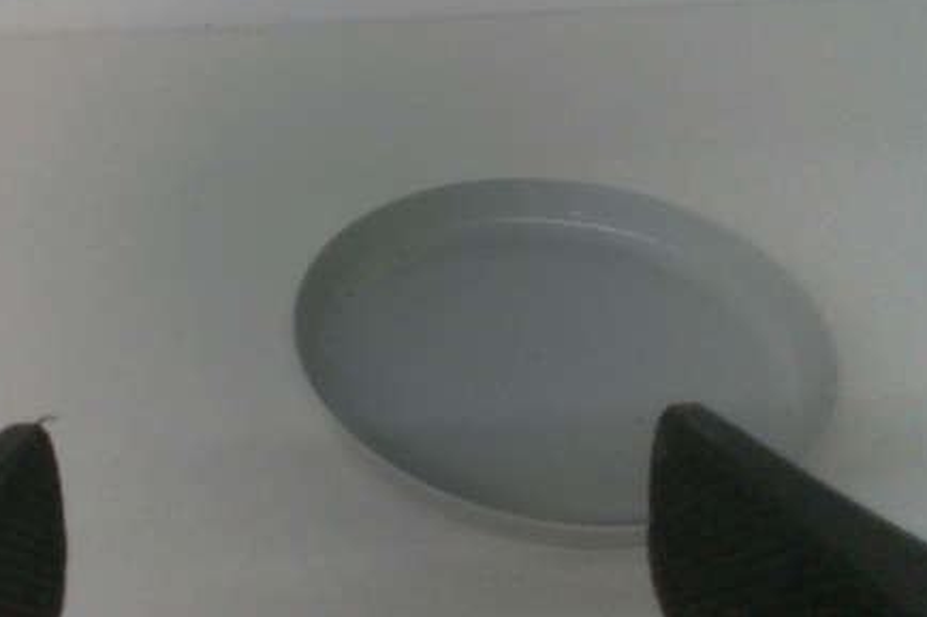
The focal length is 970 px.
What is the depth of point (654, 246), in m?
0.40
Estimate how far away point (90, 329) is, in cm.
36.8
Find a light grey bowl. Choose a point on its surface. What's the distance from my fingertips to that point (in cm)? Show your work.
Where the fingertips would meet: pixel (356, 489), depth ~ 11.9 cm
Light grey bowl: pixel (526, 308), depth ~ 37.1 cm
Ahead = object depth - fingertip depth = 37.1 - 11.9 = 25.2 cm
Right of the fingertips ~ 7.4 cm
Down from the fingertips ~ -0.4 cm
Total distance = sqrt(ahead**2 + right**2 + down**2) = sqrt(25.2**2 + 7.4**2 + (-0.4)**2) = 26.3 cm
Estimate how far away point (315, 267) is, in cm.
37.5
